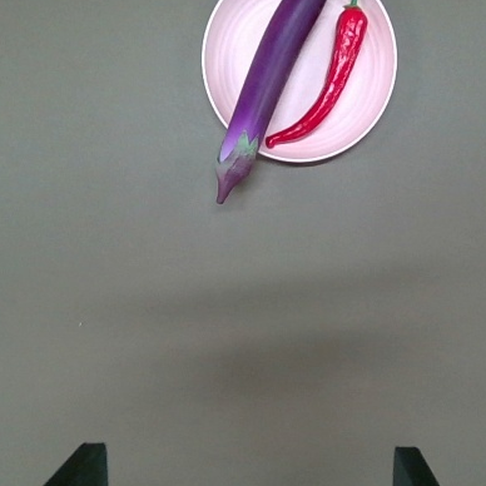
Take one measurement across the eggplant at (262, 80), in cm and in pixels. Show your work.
Physical size ≈ 3.8 cm
Edges: (247, 73), (282, 89)
Size in pixels = √((282 − 247)² + (89 − 73)²) = 38 px
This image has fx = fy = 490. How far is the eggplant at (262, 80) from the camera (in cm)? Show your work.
Distance from the camera = focal length × physical size / size in pixels = 490 × 3.8 / 38 = 49.0 cm
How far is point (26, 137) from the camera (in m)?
0.524
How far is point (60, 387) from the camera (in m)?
0.577
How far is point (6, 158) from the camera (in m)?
0.528
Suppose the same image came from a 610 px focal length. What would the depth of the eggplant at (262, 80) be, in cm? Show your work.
Distance from the camera = focal length × physical size / size in pixels = 610 × 3.8 / 38 = 61.0 cm
